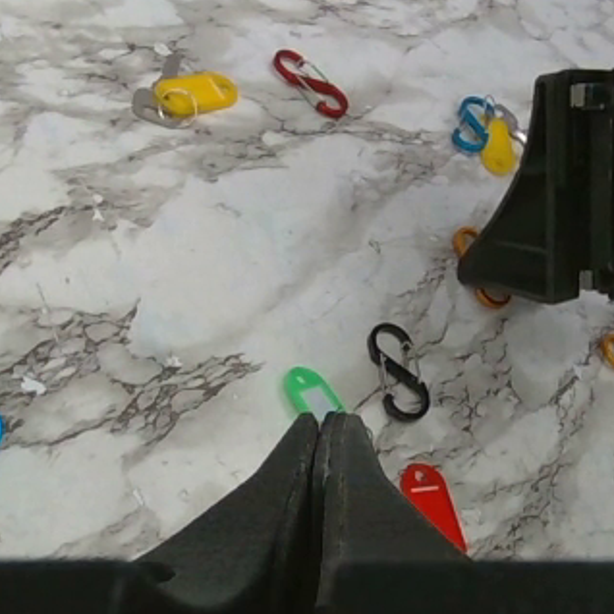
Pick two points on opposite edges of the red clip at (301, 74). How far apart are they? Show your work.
Actual size ≈ 5.4 cm
Opposite edges: (277, 52), (345, 115)
Size in the image = sqrt((345 - 277)^2 + (115 - 52)^2) = 93 px
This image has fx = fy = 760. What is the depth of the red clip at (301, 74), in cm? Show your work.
Depth = focal length * actual size / size in the image = 760 * 5.4 / 93 = 44.1 cm
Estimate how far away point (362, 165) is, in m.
0.422
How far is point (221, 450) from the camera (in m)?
0.302
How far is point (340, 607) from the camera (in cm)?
3.2
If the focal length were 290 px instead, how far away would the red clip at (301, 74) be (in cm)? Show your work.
Depth = focal length * actual size / size in the image = 290 * 5.4 / 93 = 16.8 cm
